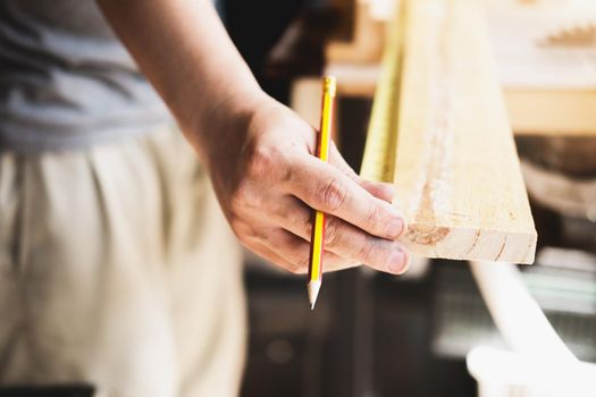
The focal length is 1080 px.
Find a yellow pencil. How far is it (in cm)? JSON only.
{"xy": [319, 216], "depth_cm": 82.4}
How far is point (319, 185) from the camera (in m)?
0.81
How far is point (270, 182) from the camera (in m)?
0.84
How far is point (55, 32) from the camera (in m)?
1.22
